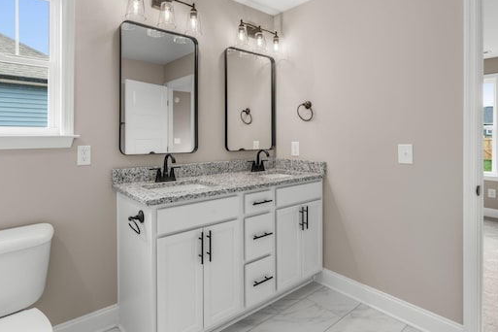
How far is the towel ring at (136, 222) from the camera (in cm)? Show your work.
Endpoints: (139, 209), (139, 234)
Real span ≈ 14.0 cm
Span in pixels = 234 − 209 = 25 px
Focal length ≈ 310 px
Depth = focal length × real span / span in pixels = 310 × 14.0 / 25 = 173.6 cm
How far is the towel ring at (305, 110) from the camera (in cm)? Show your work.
Endpoints: (306, 100), (306, 122)
Real span ≈ 18.6 cm
Span in pixels = 122 − 100 = 22 px
Depth = focal length × real span / span in pixels = 310 × 18.6 / 22 = 262.1 cm
